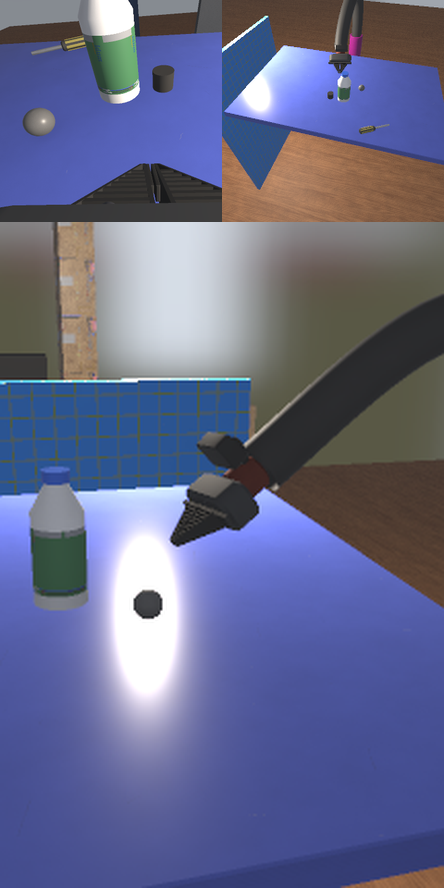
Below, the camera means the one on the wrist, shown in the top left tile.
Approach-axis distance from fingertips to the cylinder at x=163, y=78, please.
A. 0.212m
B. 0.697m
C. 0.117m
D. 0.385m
C.
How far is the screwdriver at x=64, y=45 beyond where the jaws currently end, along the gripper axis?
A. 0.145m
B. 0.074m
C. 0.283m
C.
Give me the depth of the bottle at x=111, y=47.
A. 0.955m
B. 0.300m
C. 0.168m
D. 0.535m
C.
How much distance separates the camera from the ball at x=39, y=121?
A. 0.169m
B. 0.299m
A.
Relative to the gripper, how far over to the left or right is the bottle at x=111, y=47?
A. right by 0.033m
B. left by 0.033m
B.
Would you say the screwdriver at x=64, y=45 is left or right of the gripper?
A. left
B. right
A.
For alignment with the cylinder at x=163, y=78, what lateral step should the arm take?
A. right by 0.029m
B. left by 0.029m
A.
